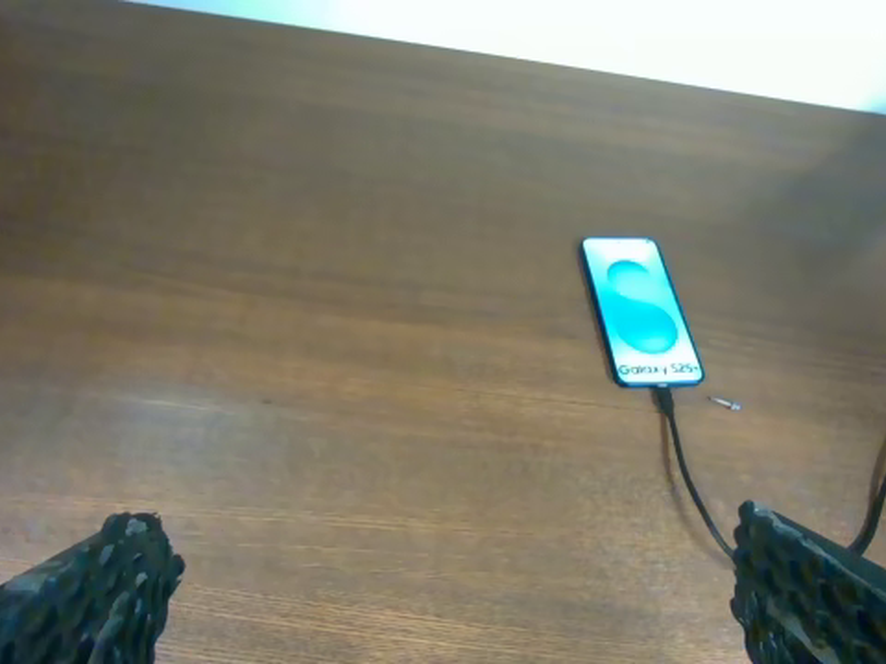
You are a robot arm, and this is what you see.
| measured fingertip distance to the phone | 17.7 in |
